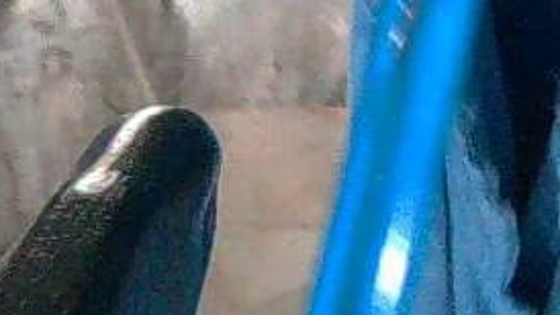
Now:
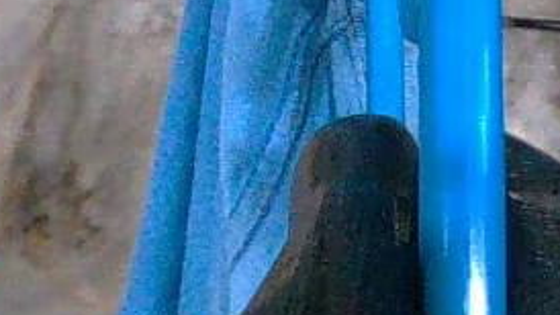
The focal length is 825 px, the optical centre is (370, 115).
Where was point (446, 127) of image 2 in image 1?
moved
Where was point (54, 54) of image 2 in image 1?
out of view
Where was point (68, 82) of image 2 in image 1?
out of view
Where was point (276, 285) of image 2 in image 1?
on the gripper
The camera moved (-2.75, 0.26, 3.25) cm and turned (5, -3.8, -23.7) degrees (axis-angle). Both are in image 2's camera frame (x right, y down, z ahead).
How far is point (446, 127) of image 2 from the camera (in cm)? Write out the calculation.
In image 1: it moved, so can't triangulate
Depth ≈ 6.7 cm
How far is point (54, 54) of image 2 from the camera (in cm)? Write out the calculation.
In image 1: out of view, so can't triangulate
Depth ≈ 122.1 cm
